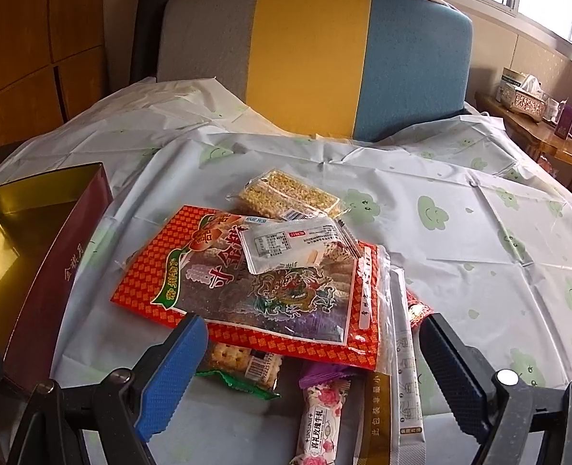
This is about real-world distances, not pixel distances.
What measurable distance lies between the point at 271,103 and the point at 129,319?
880 millimetres

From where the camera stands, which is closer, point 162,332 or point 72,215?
point 162,332

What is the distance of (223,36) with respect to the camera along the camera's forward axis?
2.743 feet

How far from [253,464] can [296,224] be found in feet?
0.604

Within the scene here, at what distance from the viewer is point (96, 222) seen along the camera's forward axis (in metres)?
0.282

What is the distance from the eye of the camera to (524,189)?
1.384 feet

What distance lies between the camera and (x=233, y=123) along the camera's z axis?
2.395 ft

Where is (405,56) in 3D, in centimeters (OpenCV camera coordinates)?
(37.6, -57.6, 77.5)

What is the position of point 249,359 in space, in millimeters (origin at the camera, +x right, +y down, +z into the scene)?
(-26, 85, 184)

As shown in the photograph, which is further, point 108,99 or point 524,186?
point 108,99

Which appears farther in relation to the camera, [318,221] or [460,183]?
[460,183]

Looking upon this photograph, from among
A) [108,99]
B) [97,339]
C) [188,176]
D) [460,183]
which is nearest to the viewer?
[97,339]

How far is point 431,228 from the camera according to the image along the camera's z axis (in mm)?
326

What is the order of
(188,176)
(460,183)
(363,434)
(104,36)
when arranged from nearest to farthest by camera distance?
(363,434), (188,176), (460,183), (104,36)

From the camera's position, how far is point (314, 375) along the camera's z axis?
0.178 meters

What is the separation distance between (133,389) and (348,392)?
0.531 ft

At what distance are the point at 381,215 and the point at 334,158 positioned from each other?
134 millimetres

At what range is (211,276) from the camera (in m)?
0.223

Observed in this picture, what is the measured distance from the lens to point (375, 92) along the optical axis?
2.797 ft

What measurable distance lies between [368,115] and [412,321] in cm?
83.7

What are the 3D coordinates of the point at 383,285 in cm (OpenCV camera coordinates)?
(7.9, 4.4, 22.8)

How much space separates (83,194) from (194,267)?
157mm

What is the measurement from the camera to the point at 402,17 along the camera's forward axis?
71.7cm
